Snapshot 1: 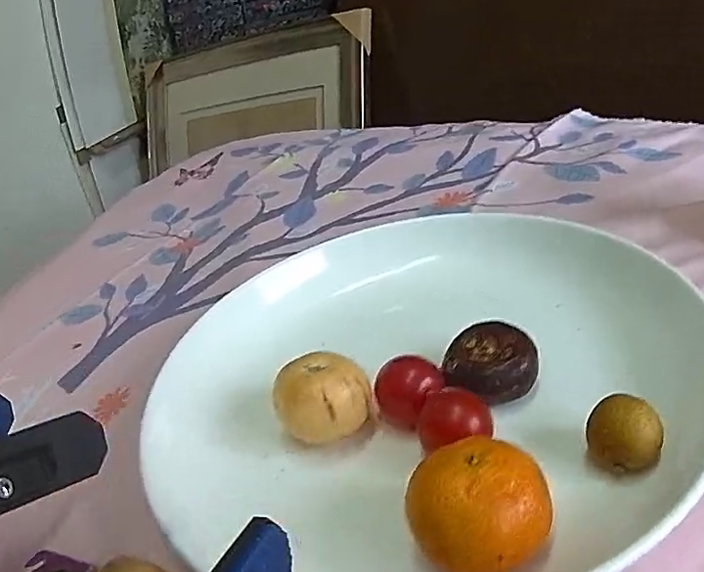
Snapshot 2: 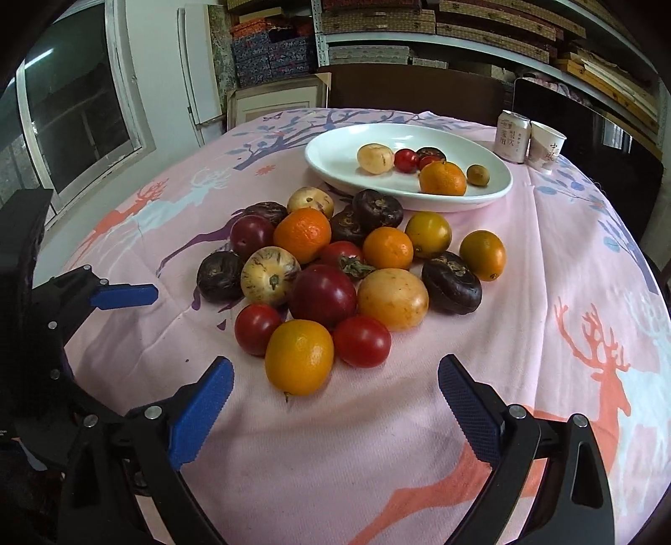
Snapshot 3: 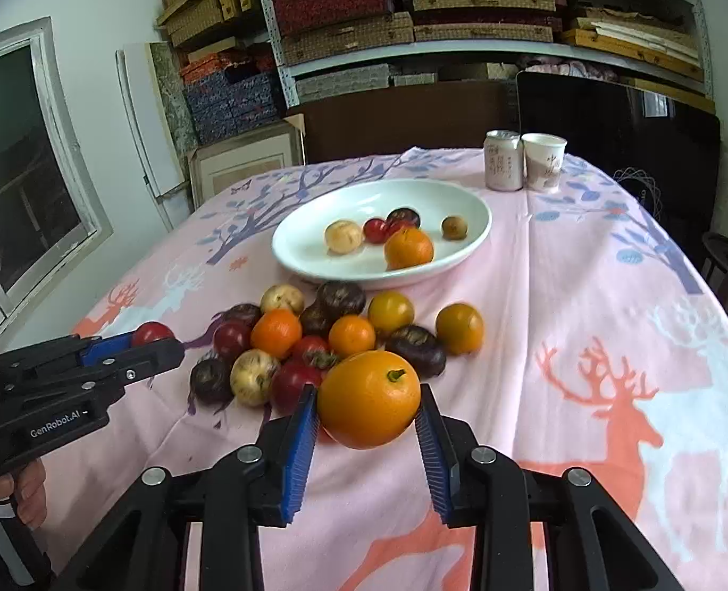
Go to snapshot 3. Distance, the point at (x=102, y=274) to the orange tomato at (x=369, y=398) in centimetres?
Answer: 147.7
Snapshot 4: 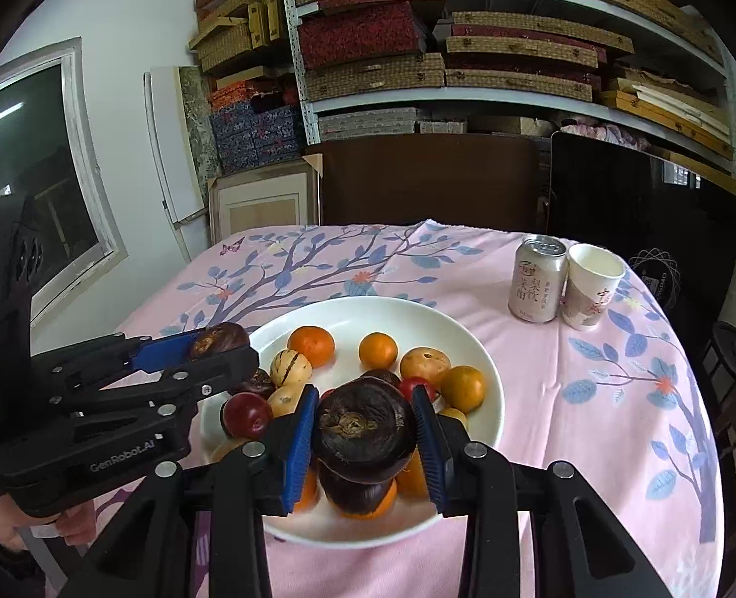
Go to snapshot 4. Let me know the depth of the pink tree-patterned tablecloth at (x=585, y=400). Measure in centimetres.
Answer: 21.4
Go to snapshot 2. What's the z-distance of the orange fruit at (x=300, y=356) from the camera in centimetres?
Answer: 11.8
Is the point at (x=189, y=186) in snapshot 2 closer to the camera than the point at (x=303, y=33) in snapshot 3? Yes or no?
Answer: yes
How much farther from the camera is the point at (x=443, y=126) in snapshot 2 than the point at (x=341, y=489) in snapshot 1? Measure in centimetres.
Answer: 21.7
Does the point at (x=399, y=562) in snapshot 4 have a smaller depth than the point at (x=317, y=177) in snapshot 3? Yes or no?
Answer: yes
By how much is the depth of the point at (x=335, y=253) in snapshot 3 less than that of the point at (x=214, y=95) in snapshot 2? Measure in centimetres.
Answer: 71.3
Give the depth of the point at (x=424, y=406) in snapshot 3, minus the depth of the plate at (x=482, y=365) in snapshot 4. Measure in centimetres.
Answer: -13.9
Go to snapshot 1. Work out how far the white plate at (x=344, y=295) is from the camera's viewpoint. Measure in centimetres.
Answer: 34.3
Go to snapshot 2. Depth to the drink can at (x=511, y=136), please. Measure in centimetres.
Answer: 31.0
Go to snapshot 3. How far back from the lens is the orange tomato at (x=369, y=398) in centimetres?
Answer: 10.1
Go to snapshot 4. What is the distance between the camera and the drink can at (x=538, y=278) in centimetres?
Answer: 28.6
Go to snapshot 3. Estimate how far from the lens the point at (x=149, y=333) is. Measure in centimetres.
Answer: 16.4
